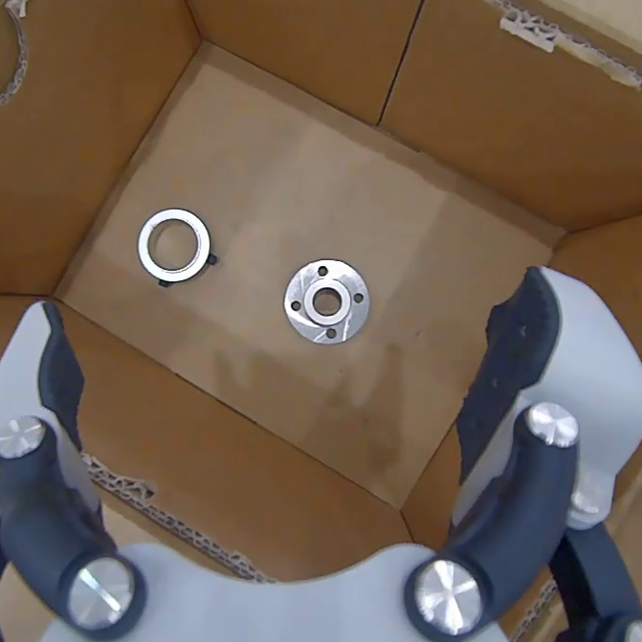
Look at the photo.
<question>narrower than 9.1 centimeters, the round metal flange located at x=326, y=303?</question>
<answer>Yep.</answer>
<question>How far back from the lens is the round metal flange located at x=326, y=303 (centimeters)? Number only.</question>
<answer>31.4</answer>
